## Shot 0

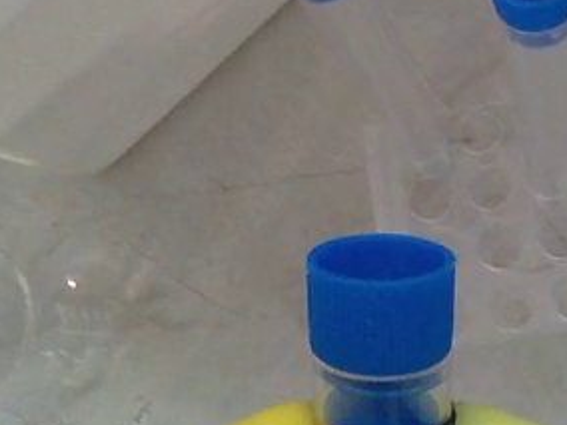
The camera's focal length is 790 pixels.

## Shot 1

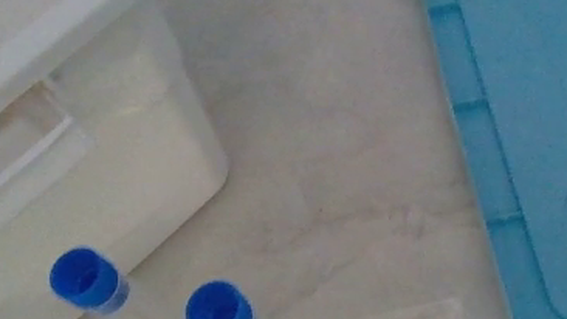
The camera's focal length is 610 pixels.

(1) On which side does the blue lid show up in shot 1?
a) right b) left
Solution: b
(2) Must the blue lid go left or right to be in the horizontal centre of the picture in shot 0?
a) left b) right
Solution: a
